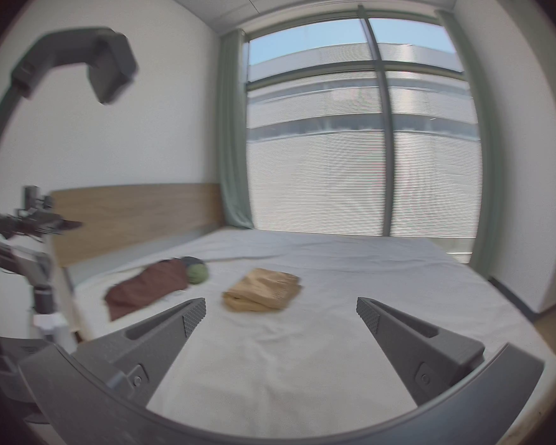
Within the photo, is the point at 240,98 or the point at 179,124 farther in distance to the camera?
the point at 240,98

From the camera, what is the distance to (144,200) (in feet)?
3.04

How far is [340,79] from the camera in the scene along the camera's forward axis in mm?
1202

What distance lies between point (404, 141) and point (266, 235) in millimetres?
1472

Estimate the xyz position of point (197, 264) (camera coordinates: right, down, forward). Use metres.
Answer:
(-0.409, 0.215, 0.775)

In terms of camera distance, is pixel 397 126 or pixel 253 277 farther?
pixel 397 126

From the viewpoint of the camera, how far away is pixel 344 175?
4.556ft

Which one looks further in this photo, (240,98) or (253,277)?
(240,98)

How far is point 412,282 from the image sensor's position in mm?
576

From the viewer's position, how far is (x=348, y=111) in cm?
126.0

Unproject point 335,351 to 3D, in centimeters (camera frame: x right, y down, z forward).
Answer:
(14.4, 32.5, 33.5)

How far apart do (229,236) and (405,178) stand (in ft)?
5.25

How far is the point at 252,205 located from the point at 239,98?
1141mm

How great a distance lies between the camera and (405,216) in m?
1.20

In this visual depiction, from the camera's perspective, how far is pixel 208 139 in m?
1.51

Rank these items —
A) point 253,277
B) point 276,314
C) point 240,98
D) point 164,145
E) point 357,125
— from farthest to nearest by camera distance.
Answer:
point 240,98
point 357,125
point 164,145
point 253,277
point 276,314

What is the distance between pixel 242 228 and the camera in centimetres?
163.3

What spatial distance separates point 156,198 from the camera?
1.02 m

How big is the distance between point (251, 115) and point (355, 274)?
69.59 inches

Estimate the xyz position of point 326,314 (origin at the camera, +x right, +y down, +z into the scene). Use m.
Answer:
(0.154, 0.296, 0.476)

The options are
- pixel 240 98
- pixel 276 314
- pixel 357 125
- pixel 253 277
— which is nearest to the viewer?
pixel 276 314

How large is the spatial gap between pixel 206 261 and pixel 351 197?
1.28 meters

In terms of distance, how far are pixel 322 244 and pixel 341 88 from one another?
1472mm
